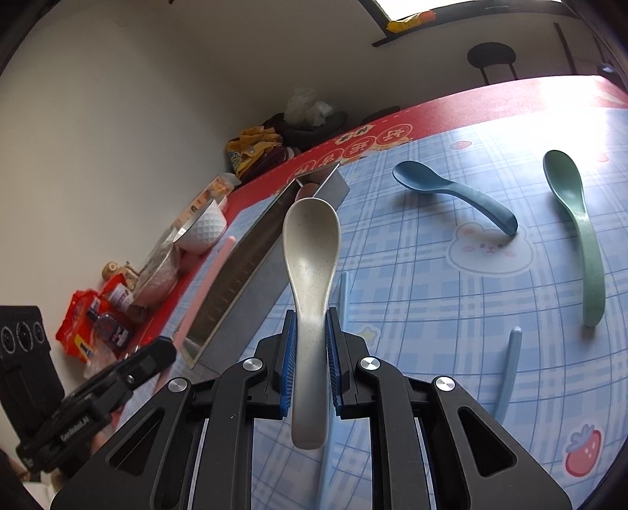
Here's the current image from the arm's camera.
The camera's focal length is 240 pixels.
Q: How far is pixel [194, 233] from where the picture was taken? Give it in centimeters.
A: 48.7 cm
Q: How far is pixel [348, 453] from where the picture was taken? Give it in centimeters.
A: 10.4 cm
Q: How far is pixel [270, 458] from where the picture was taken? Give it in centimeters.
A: 12.4 cm
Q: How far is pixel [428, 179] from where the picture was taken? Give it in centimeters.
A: 20.8 cm
